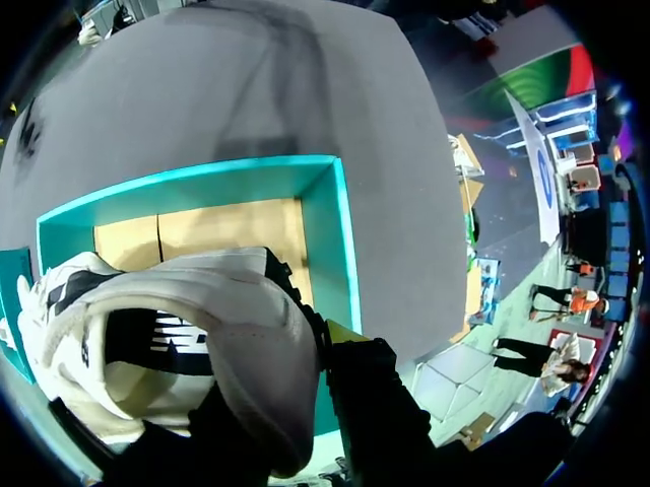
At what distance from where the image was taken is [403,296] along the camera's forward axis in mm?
362

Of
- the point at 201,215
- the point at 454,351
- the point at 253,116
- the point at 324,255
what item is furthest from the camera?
the point at 454,351

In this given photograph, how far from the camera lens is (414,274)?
36.9 centimetres

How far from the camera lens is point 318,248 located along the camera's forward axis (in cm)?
24.8

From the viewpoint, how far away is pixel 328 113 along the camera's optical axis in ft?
1.05

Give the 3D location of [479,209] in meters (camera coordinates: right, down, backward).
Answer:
(1.483, -0.305, -1.542)

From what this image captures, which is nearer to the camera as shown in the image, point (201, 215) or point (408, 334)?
point (201, 215)

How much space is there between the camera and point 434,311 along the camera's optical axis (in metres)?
0.39

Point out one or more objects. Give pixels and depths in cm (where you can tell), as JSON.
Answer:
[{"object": "shoebox", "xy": [335, 233], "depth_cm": 19.1}, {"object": "shoe", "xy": [194, 336]}]

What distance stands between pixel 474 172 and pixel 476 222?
1.302ft

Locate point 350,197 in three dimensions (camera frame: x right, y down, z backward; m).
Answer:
(0.052, -0.071, -0.330)

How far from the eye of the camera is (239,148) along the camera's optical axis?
0.927 feet

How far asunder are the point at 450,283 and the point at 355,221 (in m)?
0.27

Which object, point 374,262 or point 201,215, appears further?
point 374,262

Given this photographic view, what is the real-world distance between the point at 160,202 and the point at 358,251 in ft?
0.93

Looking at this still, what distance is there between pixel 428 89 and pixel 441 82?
214.3 centimetres

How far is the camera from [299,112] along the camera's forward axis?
0.31 meters

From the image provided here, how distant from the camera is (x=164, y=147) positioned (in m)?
0.25
